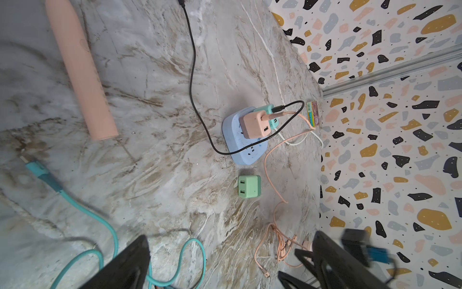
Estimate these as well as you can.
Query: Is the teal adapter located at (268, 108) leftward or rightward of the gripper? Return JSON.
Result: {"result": "right"}
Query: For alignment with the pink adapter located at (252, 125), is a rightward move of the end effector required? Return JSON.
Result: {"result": true}
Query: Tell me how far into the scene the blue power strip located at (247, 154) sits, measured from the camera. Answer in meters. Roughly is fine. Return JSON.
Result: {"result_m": 0.31}
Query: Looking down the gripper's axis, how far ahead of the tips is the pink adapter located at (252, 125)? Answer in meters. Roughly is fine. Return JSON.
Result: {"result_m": 0.21}
